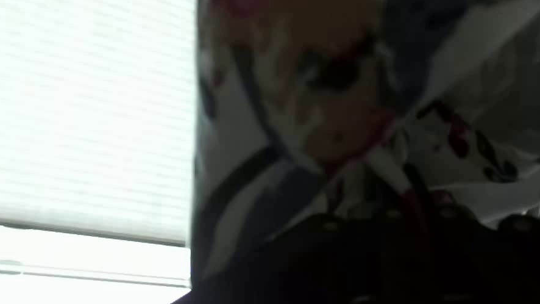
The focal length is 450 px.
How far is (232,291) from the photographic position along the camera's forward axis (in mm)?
95

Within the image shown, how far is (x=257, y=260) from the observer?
10.6cm

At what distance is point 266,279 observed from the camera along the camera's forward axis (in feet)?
0.325

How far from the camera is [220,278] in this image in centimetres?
10.0

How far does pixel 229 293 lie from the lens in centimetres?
9.5

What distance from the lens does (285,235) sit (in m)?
0.115
